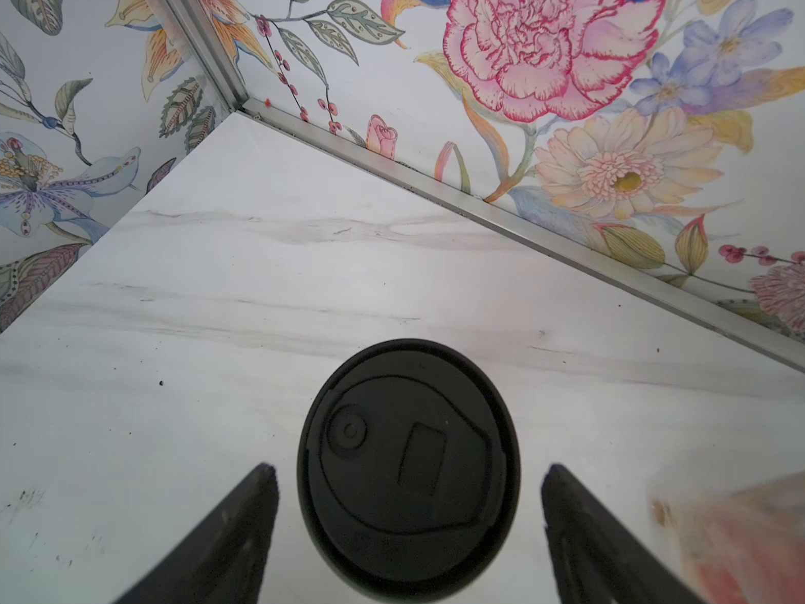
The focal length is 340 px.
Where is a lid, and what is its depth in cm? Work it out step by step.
Position in the image: (407, 470)
Opposite edges: (297, 470), (519, 470)
Apparent span = 519 - 297 = 222 px
Actual span ~ 8.2 cm
Depth = focal length * actual span / apparent span = 340 * 8.2 / 222 = 12.6 cm
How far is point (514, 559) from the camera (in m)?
0.25
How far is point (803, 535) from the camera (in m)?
0.15
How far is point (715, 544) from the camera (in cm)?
19.8
